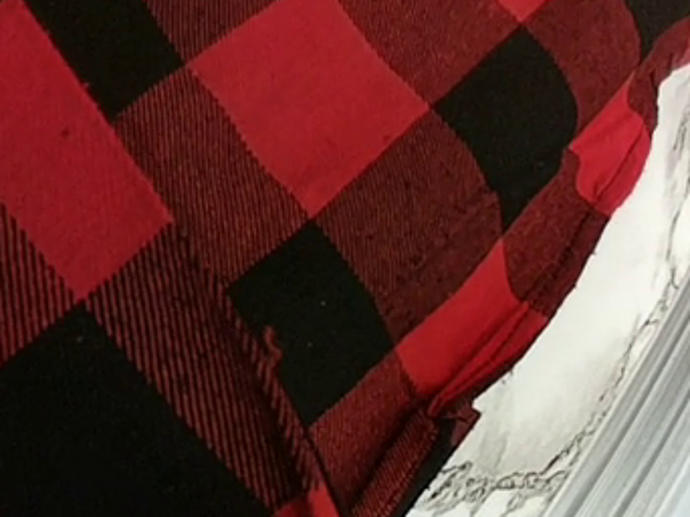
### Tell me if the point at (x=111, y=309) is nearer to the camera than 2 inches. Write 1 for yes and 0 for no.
0

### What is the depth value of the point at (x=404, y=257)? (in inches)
Approximately 5.7 inches.

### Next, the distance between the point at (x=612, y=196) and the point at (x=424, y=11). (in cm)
Approximately 7.9 centimeters.

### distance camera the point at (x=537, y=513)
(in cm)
Approximately 20.1 centimeters.

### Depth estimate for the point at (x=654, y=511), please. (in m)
Approximately 0.241 meters.

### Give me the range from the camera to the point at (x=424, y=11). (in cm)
Approximately 15.3 centimeters.

